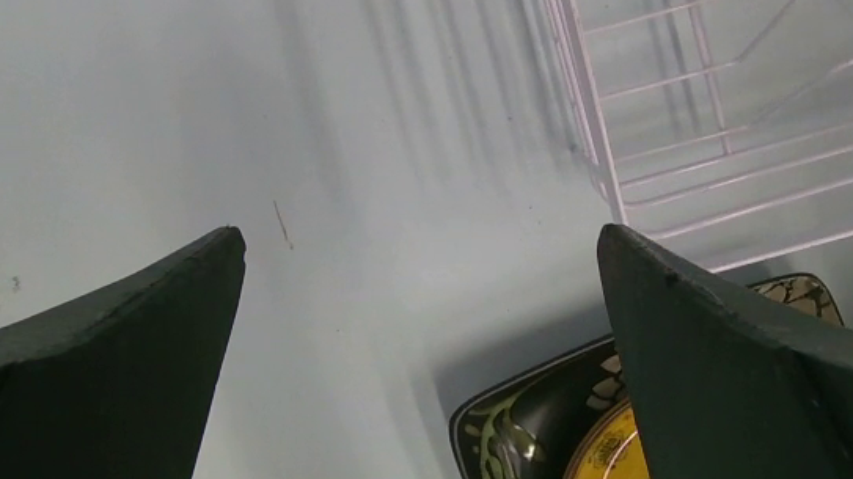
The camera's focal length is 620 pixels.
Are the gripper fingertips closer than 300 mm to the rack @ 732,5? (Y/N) Y
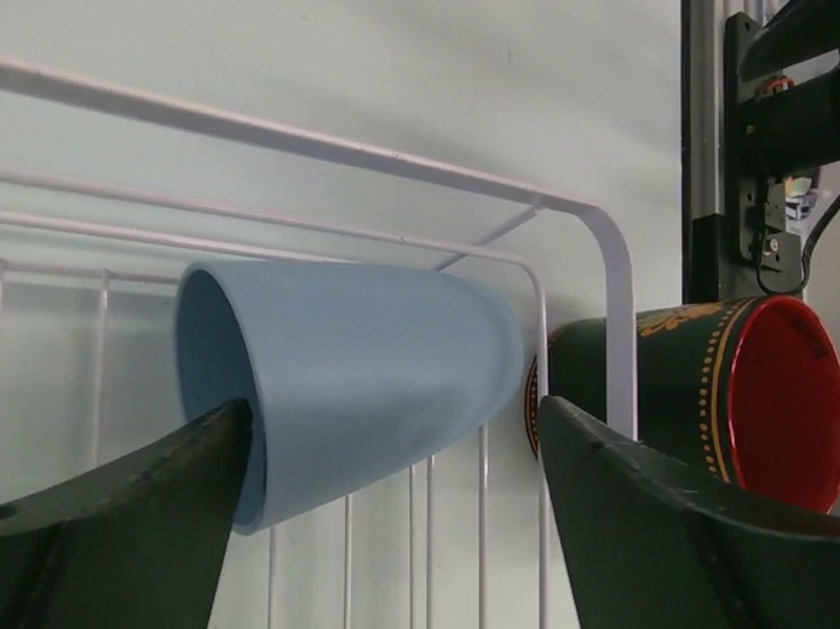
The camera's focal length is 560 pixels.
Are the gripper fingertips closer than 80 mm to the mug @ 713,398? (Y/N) N
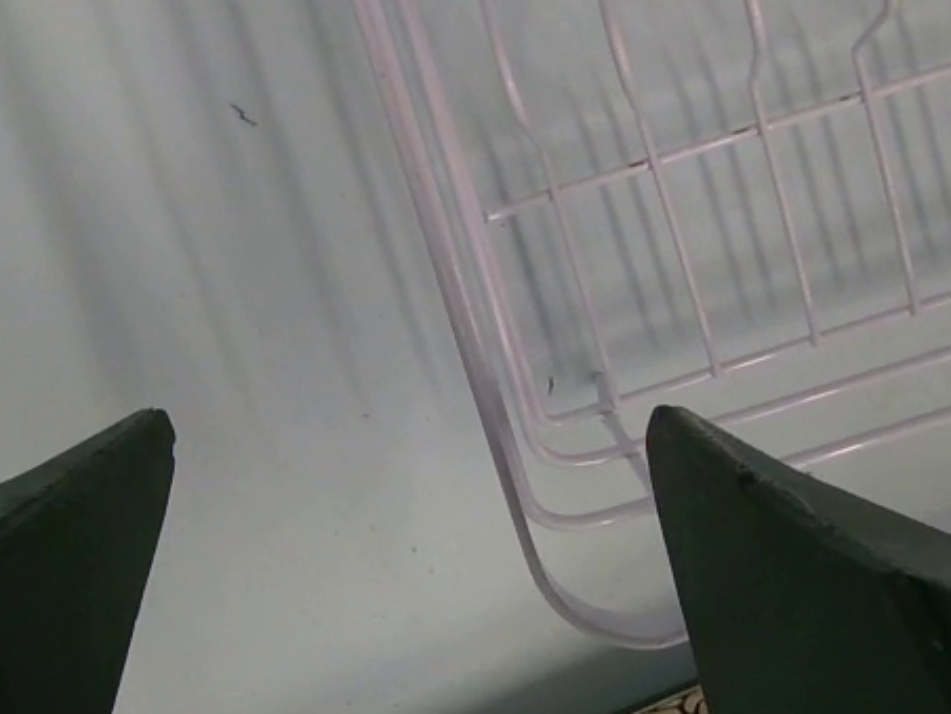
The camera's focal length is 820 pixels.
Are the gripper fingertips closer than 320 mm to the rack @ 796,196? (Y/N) Y
